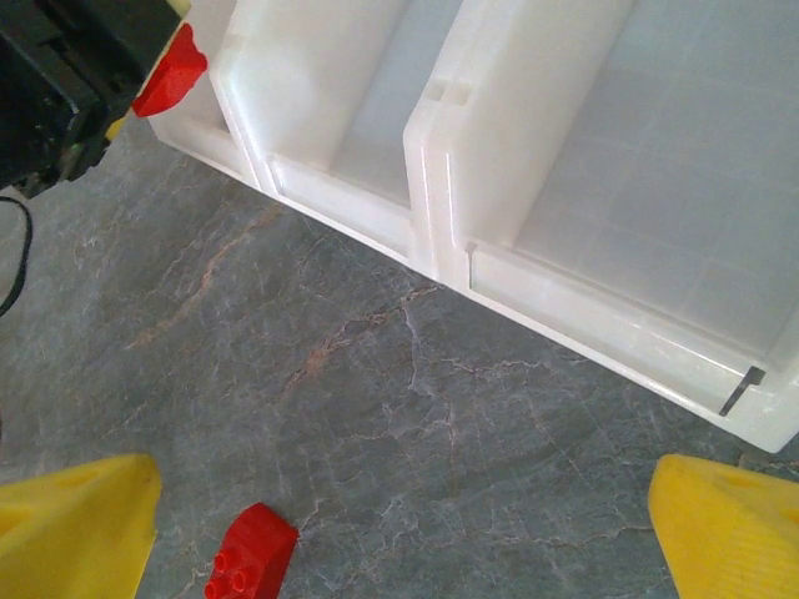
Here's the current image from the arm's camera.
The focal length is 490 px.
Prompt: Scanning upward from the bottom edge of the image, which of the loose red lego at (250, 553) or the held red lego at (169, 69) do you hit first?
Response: the loose red lego

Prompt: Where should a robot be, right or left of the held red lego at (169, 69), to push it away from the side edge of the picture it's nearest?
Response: left

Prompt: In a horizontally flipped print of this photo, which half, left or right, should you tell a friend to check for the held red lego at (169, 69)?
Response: right

